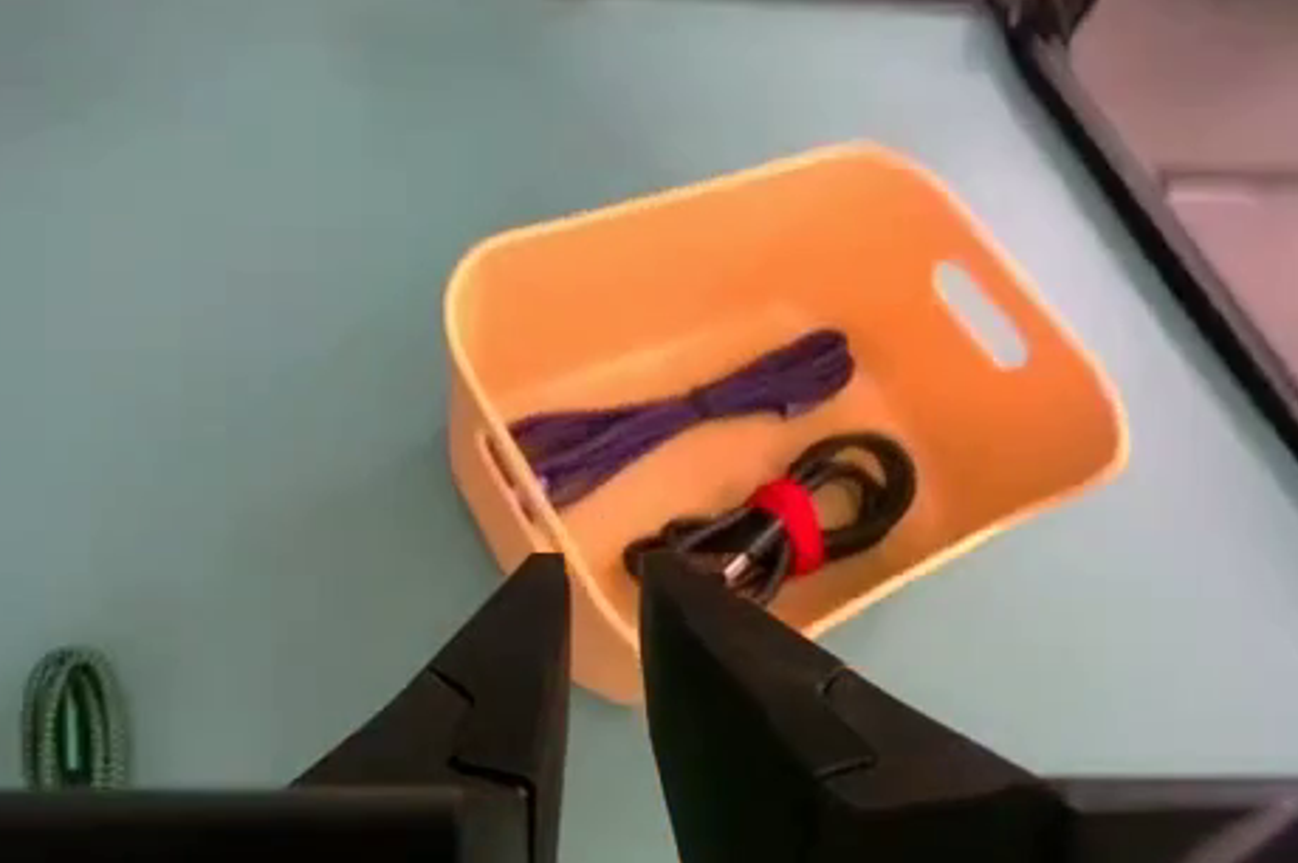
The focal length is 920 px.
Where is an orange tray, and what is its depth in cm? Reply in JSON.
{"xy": [966, 424], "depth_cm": 33.9}
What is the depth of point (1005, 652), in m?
0.31
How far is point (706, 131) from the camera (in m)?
0.40
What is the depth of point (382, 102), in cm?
35.6
